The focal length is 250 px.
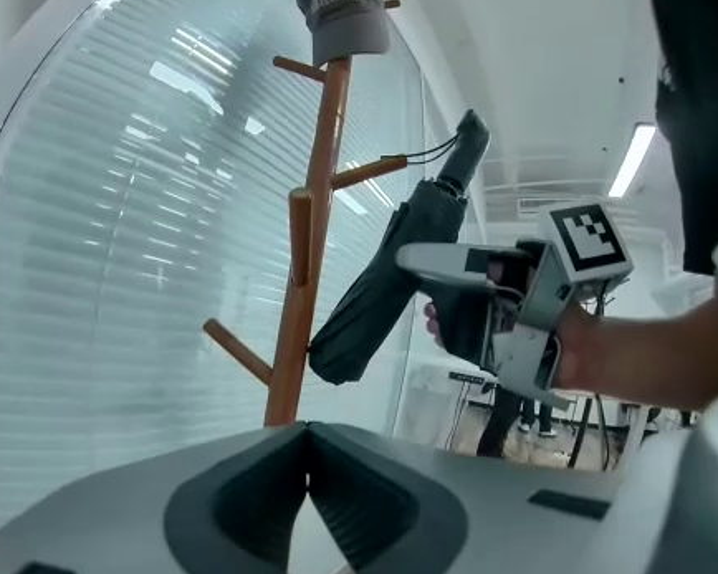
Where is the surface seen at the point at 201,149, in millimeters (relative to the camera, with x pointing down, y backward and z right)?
(-189, -266, -201)

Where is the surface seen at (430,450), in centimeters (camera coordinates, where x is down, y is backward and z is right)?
(5.9, -8.2, 2.9)

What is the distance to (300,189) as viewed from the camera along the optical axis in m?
0.16

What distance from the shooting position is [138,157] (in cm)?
19.9

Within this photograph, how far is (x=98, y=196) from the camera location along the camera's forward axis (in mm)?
166

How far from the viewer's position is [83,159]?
0.479 feet

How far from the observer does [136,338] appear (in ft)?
0.68

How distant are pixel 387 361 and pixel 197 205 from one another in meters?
0.68

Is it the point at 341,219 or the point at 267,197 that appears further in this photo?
the point at 341,219

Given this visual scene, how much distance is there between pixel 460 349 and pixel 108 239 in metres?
0.39

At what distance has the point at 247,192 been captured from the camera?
1.099 feet

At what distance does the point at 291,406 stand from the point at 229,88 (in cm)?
44.8

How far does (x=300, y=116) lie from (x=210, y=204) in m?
0.27

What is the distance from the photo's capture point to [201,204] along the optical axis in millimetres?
273

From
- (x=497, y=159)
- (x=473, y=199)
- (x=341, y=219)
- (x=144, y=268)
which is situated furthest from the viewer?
(x=497, y=159)

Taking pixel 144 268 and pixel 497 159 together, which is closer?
pixel 144 268

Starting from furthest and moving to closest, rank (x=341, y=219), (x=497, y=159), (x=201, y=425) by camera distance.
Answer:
(x=497, y=159) → (x=341, y=219) → (x=201, y=425)

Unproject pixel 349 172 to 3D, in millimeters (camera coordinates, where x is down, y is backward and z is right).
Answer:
(-122, -257, -7)

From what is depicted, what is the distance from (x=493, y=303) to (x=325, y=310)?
13.47 inches

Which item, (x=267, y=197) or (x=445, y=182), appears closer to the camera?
(x=445, y=182)

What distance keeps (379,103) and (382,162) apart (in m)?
0.65

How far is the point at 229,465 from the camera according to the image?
5.7 centimetres

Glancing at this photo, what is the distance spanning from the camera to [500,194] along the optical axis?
3.35 meters
